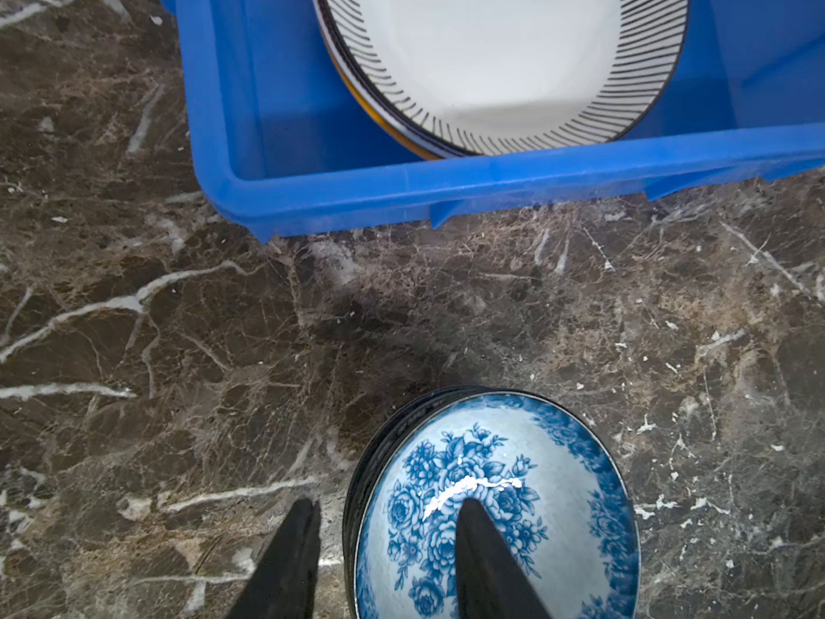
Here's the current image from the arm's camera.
Keeping the gripper fixed, to line up with it the bowl at 577,526 would have to be pushed in this view to the left.
In image coordinates, the bowls at 529,496 lies on the following side of the gripper: right.
